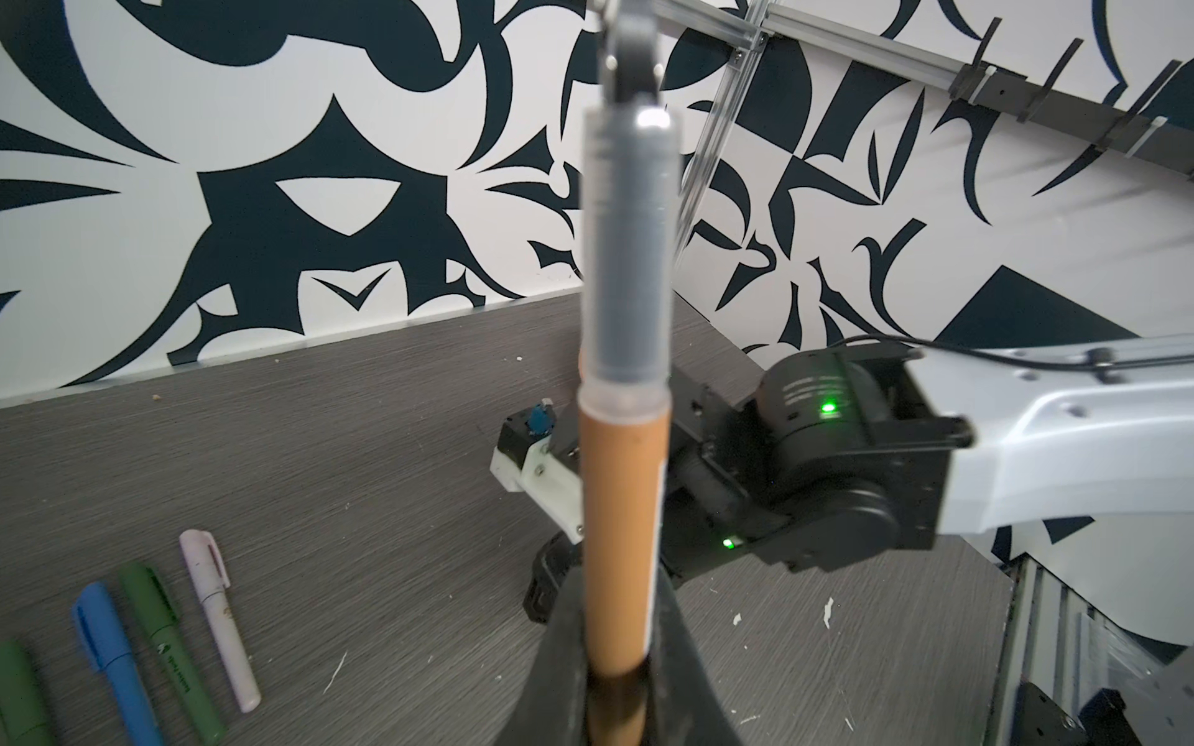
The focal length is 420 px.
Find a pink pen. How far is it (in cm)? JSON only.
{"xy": [216, 614], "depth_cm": 29.0}
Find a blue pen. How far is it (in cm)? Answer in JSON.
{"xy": [117, 659], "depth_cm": 26.3}
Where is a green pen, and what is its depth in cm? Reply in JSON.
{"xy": [171, 645], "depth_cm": 27.4}
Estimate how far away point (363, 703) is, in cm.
28.8
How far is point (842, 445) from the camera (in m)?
0.16
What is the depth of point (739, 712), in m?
0.35
